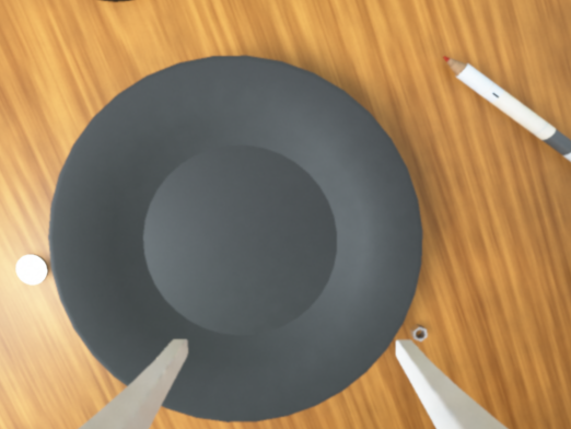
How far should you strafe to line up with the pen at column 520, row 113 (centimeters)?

15.0 centimeters to the right

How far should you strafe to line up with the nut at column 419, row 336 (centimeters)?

9.5 centimeters to the right

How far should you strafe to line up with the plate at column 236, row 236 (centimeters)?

3.7 centimeters to the left

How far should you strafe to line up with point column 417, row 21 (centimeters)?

8.3 centimeters to the right

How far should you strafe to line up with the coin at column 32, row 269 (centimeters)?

18.2 centimeters to the left

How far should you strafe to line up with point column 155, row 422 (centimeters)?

10.1 centimeters to the left

